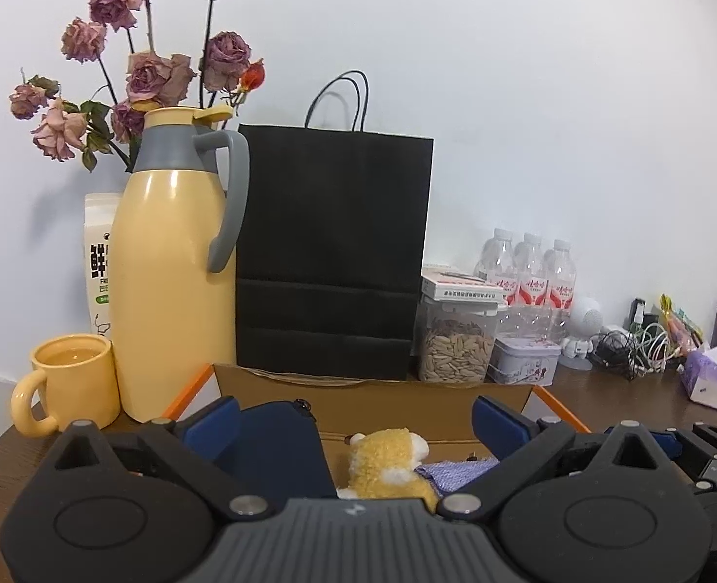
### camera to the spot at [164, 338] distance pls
11.8 in

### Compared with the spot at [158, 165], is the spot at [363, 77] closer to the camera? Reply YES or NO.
NO

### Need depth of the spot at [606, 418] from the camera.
15.7 in

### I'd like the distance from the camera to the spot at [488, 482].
2.5 in

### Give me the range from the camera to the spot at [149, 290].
11.4 in

